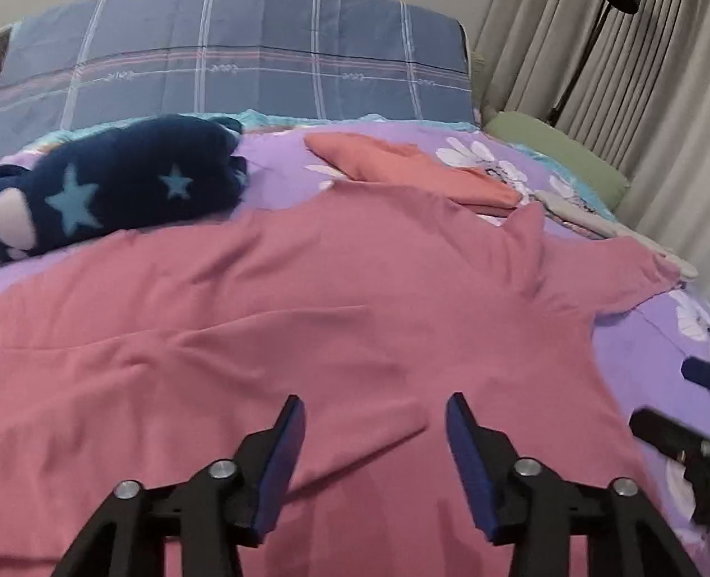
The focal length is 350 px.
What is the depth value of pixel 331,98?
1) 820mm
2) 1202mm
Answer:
1) 820mm
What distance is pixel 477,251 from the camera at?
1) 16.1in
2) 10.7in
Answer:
2) 10.7in
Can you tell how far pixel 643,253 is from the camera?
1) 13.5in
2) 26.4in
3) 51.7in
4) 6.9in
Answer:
1) 13.5in
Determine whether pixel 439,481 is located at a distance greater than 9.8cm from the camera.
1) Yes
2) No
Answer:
1) Yes
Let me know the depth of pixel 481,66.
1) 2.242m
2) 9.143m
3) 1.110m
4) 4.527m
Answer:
3) 1.110m
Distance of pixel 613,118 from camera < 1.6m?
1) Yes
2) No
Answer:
1) Yes
